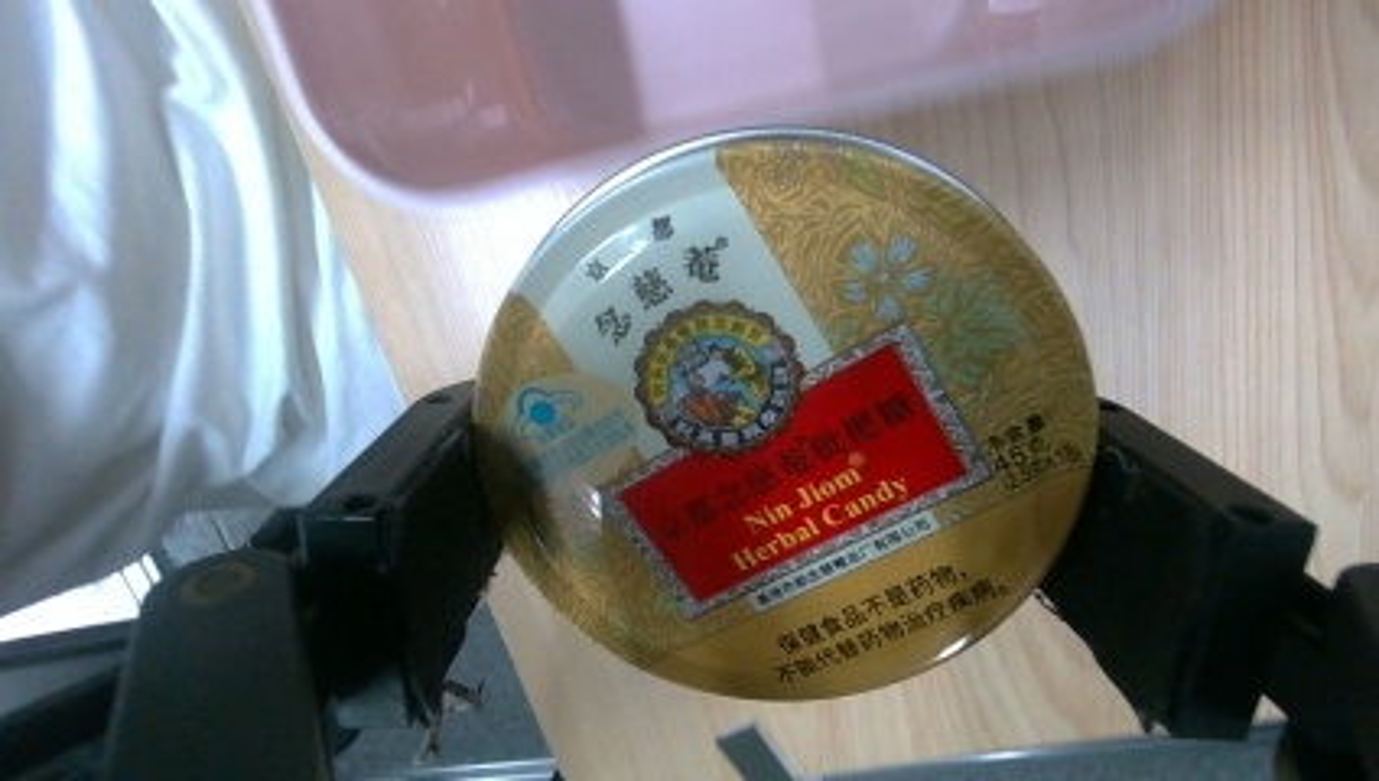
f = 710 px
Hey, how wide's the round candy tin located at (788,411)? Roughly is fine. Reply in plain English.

Somewhere near 3 inches.

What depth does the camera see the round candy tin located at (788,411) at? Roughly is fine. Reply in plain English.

Roughly 3 inches.

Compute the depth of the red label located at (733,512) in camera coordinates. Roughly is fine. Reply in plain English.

The camera is 3 inches from the red label located at (733,512).

